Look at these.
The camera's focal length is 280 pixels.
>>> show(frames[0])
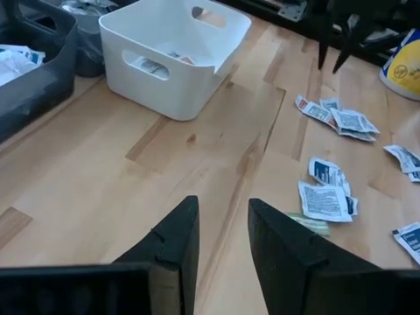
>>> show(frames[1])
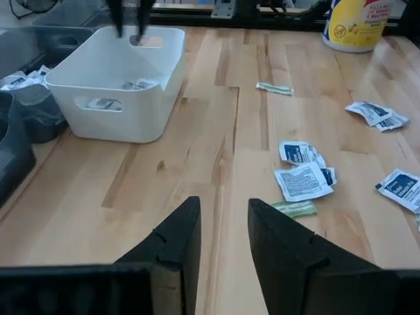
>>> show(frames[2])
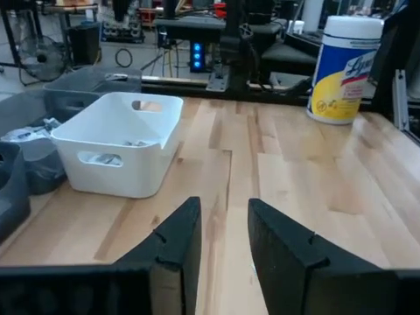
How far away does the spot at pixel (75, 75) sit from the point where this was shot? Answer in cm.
61.0
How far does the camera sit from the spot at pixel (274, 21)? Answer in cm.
112.7
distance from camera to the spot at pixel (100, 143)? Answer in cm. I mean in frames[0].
31.0
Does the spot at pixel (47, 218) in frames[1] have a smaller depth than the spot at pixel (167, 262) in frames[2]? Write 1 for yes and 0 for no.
0
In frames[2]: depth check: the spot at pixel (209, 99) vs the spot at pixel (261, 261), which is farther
spot at pixel (209, 99)
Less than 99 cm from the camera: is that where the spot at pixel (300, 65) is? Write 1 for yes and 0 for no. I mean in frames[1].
1
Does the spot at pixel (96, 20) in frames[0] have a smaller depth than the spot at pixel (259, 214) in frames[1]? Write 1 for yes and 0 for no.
0
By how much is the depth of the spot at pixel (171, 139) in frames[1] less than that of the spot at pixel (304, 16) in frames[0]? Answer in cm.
31.3
